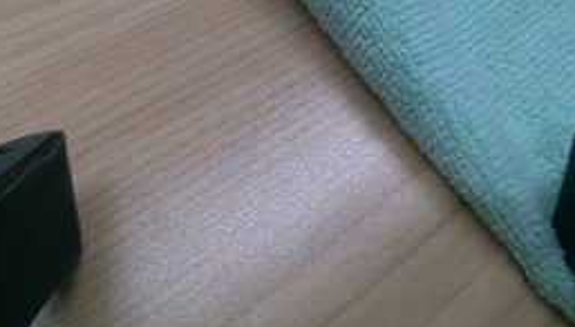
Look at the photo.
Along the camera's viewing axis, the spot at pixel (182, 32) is 11.4 centimetres out.
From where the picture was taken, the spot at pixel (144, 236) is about 9.5 centimetres away.
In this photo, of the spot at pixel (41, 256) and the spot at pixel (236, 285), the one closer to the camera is the spot at pixel (41, 256).
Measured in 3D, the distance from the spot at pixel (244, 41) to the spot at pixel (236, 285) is 5.6 centimetres.
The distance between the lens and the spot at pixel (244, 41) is 11.4 centimetres.
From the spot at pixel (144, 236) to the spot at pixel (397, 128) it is 5.6 centimetres.
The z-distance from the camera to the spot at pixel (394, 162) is 10.3 centimetres.
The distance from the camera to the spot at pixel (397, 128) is 10.3 centimetres.
